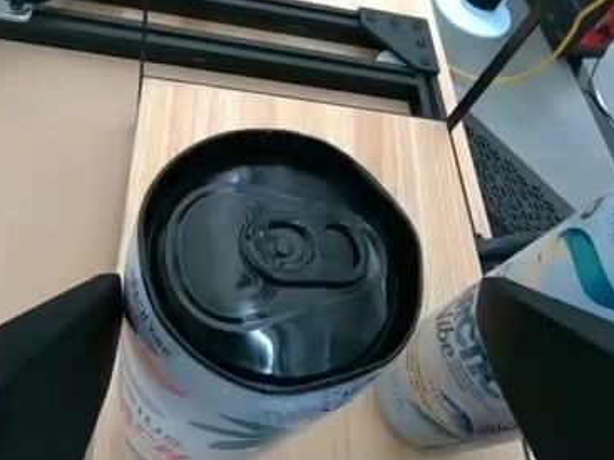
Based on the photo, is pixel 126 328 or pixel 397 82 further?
pixel 397 82

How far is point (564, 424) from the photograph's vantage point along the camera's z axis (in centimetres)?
8.6

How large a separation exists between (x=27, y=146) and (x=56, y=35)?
3.48 inches

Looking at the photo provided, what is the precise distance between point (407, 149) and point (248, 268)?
259mm

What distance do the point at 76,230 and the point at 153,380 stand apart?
0.223 metres

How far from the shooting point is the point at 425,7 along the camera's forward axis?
1.572 ft

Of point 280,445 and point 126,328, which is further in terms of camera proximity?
point 280,445

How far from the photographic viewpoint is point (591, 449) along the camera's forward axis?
0.267 ft

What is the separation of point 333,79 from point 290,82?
0.032m

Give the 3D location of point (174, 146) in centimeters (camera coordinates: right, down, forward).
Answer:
(-7.3, -4.6, 29.3)

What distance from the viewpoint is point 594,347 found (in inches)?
3.14

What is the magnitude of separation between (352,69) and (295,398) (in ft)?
1.136

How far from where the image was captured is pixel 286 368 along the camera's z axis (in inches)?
3.61

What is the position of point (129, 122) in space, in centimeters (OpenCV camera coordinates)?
(-11.9, -7.1, 34.9)

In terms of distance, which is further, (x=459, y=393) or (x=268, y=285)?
(x=459, y=393)

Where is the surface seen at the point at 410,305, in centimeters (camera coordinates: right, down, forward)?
(1.9, 1.4, 10.3)

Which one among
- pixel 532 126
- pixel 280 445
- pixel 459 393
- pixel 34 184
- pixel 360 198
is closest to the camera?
pixel 360 198

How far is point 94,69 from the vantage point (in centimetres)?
36.2

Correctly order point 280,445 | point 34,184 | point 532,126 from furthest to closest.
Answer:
point 532,126 > point 34,184 > point 280,445

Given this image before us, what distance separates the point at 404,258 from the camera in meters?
0.108

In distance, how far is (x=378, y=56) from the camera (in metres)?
0.429

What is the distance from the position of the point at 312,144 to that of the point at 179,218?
0.103 feet

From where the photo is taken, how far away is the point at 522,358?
0.313ft
